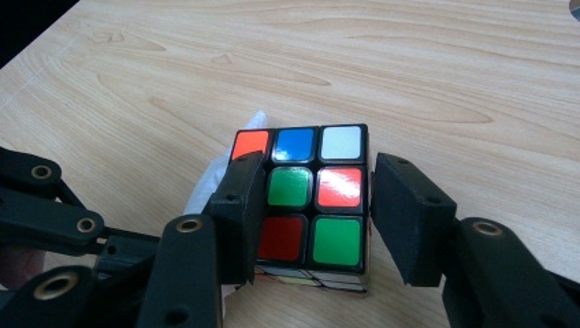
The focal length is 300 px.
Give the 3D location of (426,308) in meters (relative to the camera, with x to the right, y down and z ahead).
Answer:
(0.058, 0.061, 0.125)

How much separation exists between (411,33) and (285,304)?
0.625 ft

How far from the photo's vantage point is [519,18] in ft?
0.607

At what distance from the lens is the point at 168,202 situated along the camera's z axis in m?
0.191

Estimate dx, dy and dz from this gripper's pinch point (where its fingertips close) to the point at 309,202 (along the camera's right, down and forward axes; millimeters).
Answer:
(-3, 4, -21)

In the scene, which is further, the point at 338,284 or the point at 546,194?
the point at 546,194

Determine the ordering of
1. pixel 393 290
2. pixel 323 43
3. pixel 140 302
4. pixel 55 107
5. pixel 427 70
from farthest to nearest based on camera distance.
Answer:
1. pixel 55 107
2. pixel 323 43
3. pixel 427 70
4. pixel 393 290
5. pixel 140 302

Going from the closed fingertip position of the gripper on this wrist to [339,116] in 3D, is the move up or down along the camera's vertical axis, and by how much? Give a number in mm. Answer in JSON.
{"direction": "up", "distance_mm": 38}

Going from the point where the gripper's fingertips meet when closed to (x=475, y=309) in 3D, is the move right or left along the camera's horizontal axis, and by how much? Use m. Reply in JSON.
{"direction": "right", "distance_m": 0.029}

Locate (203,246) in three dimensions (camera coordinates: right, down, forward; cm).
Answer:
(-1.8, 1.7, 6.2)

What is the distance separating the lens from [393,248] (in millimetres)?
86

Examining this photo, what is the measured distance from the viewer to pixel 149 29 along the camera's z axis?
0.311m

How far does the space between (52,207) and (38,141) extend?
0.237 metres

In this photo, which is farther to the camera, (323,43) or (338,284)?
(323,43)

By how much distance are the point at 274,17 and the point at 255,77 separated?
7.1cm

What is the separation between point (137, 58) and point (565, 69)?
1.081ft

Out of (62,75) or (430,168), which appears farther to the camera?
(62,75)

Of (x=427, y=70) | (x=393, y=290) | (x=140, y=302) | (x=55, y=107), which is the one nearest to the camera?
(x=140, y=302)

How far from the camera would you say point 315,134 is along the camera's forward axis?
0.100 meters

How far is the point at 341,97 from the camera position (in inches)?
7.63

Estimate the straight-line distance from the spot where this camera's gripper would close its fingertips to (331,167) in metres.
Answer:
0.020

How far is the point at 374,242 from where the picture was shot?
0.457ft

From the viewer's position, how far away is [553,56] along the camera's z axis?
16.6cm

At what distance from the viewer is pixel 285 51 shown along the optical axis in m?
0.232

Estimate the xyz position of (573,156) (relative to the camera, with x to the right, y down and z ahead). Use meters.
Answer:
(0.133, -0.004, 0.138)

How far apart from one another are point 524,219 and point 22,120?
0.407 m

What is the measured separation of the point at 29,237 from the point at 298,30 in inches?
8.59
